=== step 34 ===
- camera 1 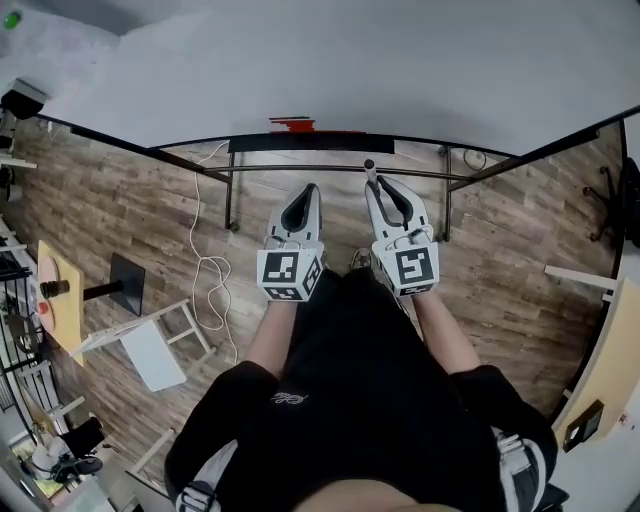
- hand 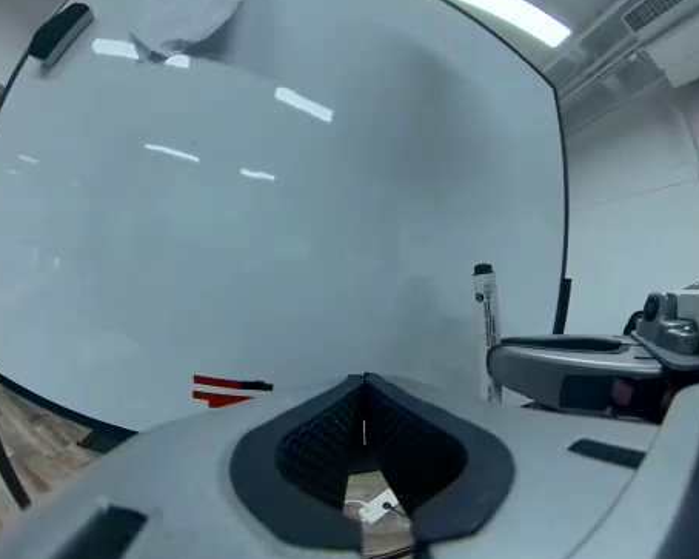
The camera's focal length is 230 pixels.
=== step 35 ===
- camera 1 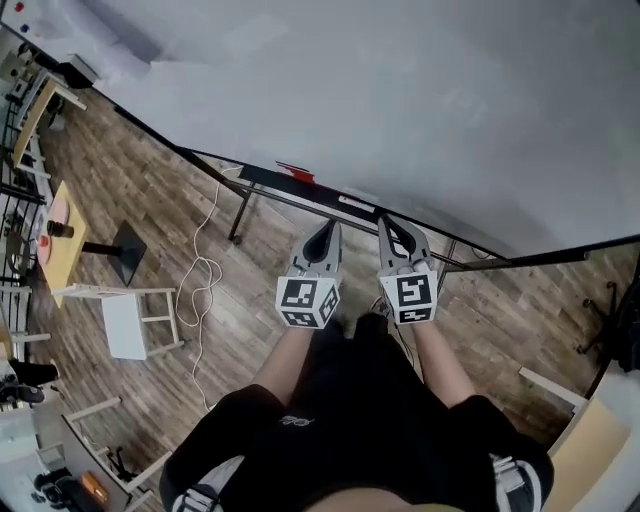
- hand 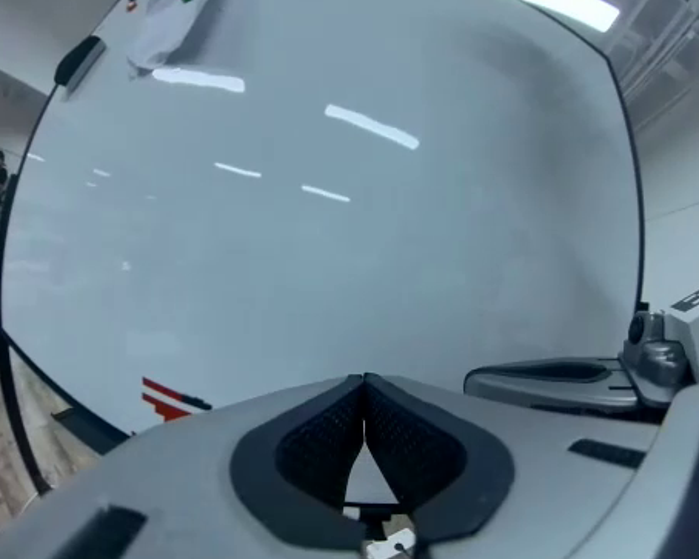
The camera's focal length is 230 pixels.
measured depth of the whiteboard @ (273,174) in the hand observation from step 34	24.6cm
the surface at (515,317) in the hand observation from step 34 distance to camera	39.8cm
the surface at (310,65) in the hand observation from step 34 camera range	23.8cm
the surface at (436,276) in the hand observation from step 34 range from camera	32.6cm
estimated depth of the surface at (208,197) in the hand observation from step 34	22.9cm
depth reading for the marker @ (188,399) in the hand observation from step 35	22.0cm
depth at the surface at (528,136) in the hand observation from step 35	22.0cm
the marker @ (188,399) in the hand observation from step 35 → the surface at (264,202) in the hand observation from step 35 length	23.4cm
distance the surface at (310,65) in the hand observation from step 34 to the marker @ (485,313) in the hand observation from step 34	35.9cm
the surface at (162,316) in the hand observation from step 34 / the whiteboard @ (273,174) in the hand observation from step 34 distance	20.9cm
